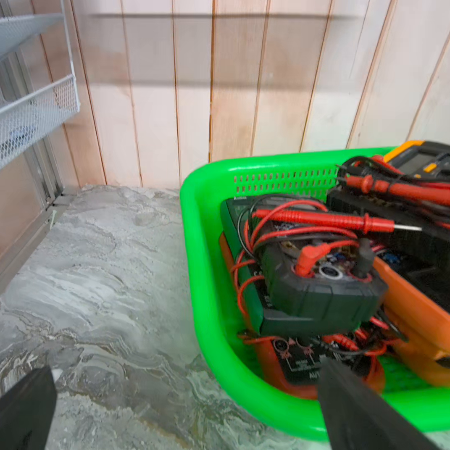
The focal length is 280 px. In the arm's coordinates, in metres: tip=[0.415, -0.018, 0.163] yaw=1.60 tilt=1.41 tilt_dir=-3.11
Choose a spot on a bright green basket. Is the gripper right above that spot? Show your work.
Bright green basket: pixel (191, 263)
Where the gripper would land: below the image
Offset right in the image ≈ 0.002 m
Offset up in the image ≈ 0.106 m
Image right, in the arm's axes = (cos(yaw), sin(yaw)) = (cos(1.60), sin(1.60)) = (-0.029, 1.000)
Image up, in the arm's axes = (-sin(yaw), cos(yaw)) = (-1.000, -0.029)
Move = offset right × image right + offset up × image up = 0.002 × (-0.029, 1.000) + 0.106 × (-1.000, -0.029) = (-0.106, -0.001) m
Target = tip + move = (0.415, -0.018) + (-0.106, -0.001) = (0.309, -0.019) m
Distance to move = √((-0.106)² + (-0.001)²) = 0.106 m
Lined up (within 0.02 m)? 0.106 ≥ 0.02, so no
